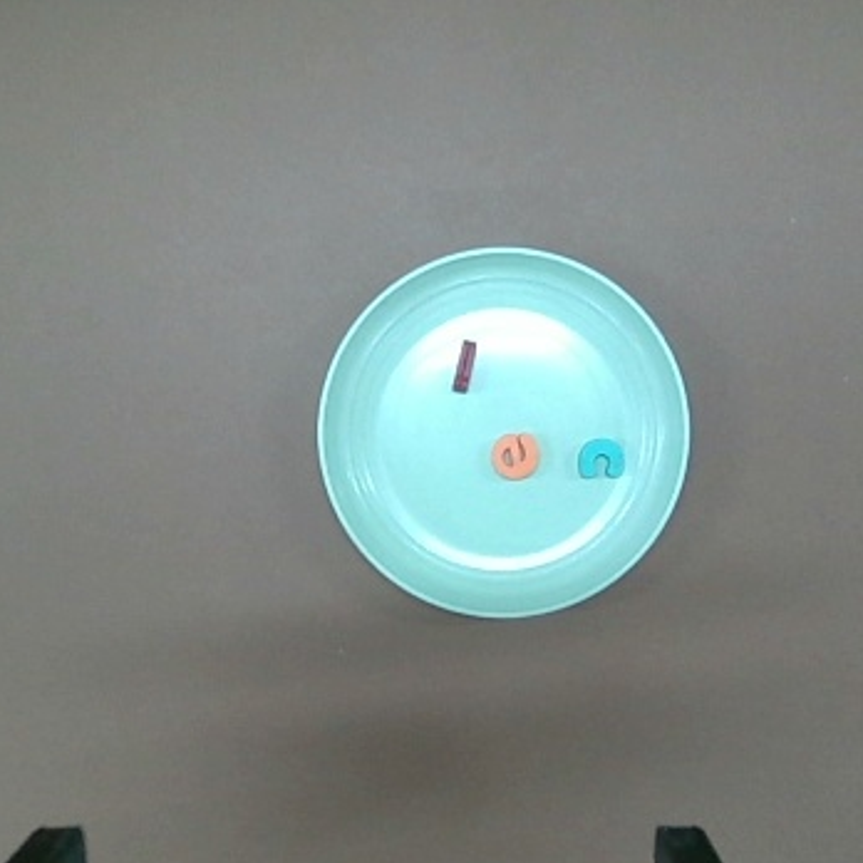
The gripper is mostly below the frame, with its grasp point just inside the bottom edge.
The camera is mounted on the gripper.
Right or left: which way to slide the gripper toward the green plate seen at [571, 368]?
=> Should be right.
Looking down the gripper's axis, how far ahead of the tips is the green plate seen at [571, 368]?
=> Around 37 centimetres to go.
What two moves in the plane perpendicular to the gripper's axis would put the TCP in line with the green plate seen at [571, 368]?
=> It's 8 centimetres to the right and 9 centimetres up.
